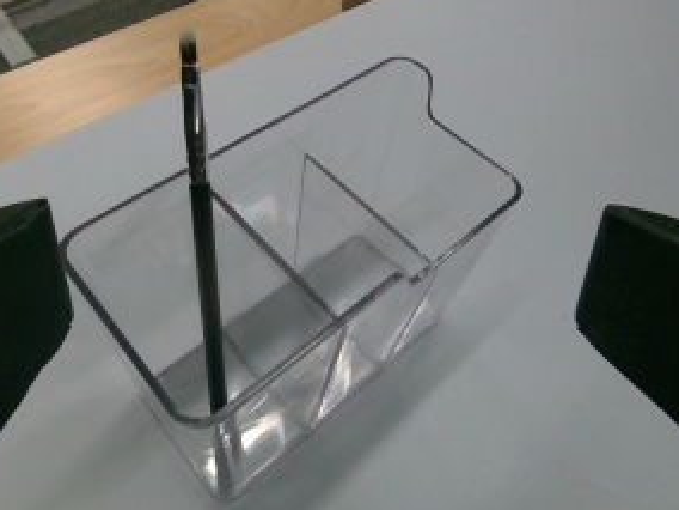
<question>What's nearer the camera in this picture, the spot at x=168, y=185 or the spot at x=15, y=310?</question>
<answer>the spot at x=15, y=310</answer>
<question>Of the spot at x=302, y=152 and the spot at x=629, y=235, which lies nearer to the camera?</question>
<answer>the spot at x=629, y=235</answer>
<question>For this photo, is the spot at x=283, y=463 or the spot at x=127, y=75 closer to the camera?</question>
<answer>the spot at x=283, y=463</answer>
